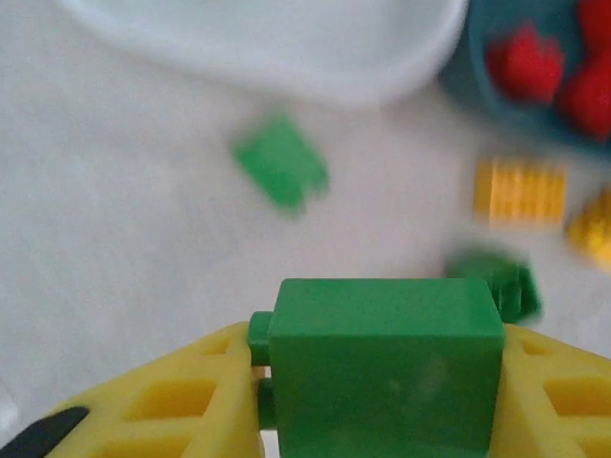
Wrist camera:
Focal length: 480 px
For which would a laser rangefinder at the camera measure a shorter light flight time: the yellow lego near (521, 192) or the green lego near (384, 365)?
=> the green lego
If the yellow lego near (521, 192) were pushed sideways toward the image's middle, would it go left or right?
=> left
